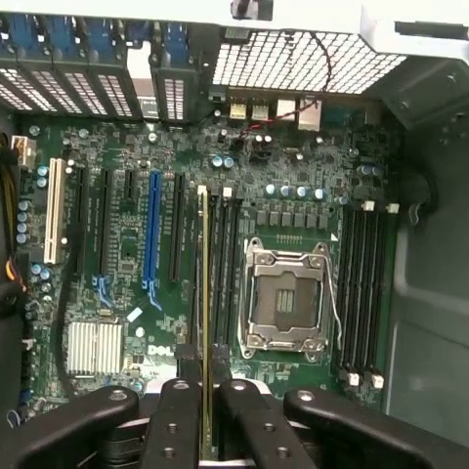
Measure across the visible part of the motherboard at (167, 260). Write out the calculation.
Real size ~ 31.3 cm
Edges: (28, 264), (391, 254)
Size in the image = sqrt((391 - 28)**2 + (264 - 254)**2) = 363 px
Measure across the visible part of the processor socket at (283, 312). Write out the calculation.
Real size ~ 8.4 cm
Edges: (282, 349), (286, 251)
Size in the image = sqrt((286 - 282)**2 + (349 - 251)**2) = 98 px
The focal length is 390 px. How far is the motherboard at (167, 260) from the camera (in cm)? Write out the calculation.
Depth = focal length * real size / size in the image = 390 * 31.3 / 363 = 33.6 cm
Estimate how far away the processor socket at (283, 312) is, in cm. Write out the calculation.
Depth = focal length * real size / size in the image = 390 * 8.4 / 98 = 33.4 cm
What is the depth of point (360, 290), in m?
0.329
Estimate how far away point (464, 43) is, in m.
0.191
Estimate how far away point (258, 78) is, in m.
0.273
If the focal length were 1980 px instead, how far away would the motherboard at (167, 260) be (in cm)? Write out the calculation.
Depth = focal length * real size / size in the image = 1980 * 31.3 / 363 = 170.7 cm
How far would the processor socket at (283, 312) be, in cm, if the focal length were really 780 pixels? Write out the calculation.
Depth = focal length * real size / size in the image = 780 * 8.4 / 98 = 66.9 cm
